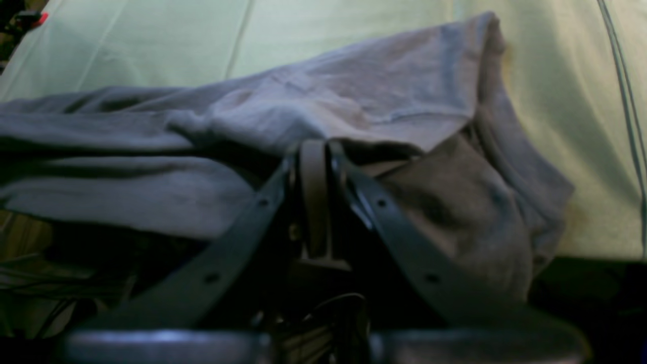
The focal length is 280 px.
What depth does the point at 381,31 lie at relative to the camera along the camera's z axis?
28.6cm

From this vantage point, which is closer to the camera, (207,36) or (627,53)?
(627,53)

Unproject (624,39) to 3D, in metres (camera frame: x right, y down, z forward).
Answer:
(0.244, -0.116, 0.220)

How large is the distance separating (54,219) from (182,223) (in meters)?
0.149

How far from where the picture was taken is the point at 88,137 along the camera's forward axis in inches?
10.63

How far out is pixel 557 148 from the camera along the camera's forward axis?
202 millimetres

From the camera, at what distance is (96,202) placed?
0.878 ft

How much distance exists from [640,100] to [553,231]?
0.417ft

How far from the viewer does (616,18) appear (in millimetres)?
228

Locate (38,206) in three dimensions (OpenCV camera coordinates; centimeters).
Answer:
(-29.4, 2.4, 28.0)

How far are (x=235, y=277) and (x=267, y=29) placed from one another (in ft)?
1.118

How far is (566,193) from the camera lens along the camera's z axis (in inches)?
7.29

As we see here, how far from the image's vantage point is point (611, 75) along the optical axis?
0.212m

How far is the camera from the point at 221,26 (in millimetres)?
351

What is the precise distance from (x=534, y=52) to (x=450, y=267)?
0.266 metres

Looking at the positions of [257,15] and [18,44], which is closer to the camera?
[257,15]

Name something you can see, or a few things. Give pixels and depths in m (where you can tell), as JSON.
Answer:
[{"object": "table", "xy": [555, 101], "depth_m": 0.215}, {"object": "t-shirt", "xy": [354, 85]}]
